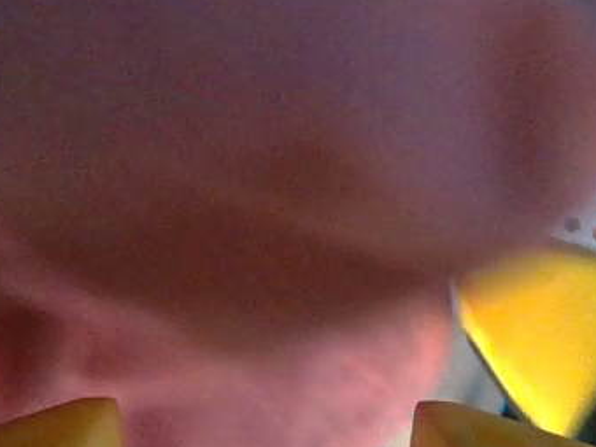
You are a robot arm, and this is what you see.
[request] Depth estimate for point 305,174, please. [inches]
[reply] 5.2 inches
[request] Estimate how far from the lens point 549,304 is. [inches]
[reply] 7.4 inches
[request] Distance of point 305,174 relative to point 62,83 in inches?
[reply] 1.9 inches
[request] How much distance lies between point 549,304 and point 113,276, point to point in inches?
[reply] 4.8 inches
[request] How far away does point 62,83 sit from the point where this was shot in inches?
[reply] 4.0 inches
